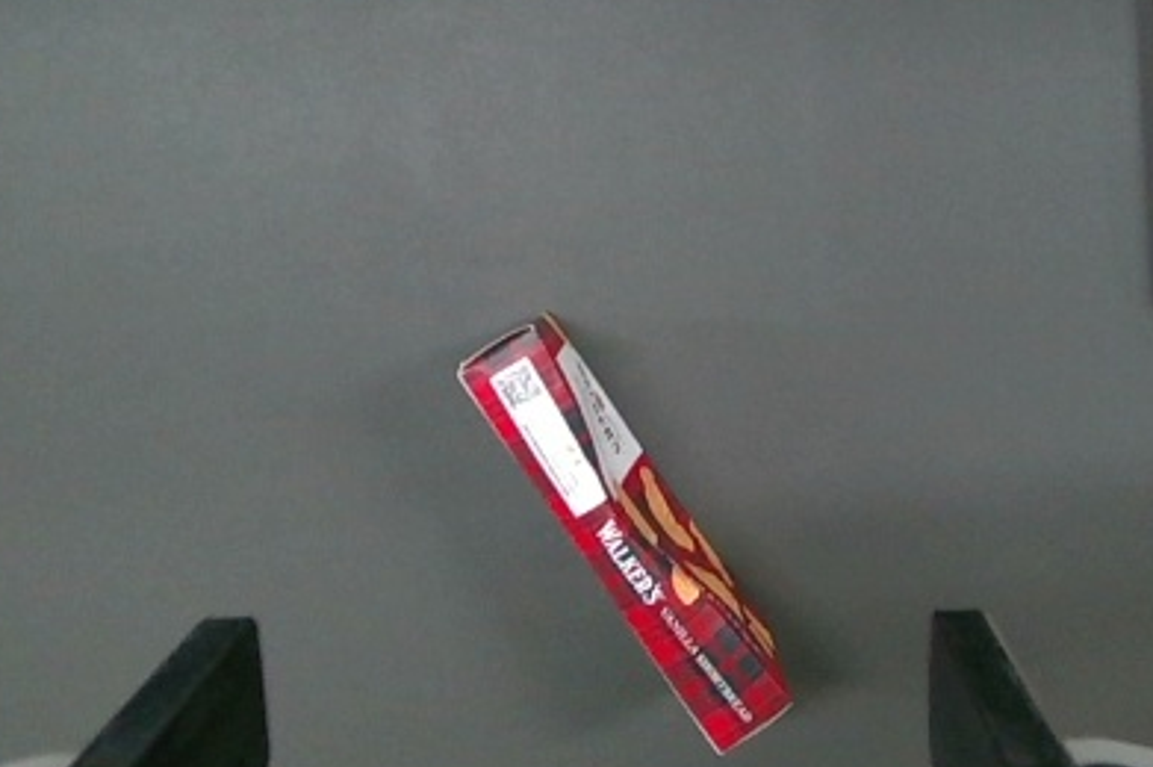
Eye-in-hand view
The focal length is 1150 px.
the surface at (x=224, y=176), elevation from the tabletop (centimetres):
0
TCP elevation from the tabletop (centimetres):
45
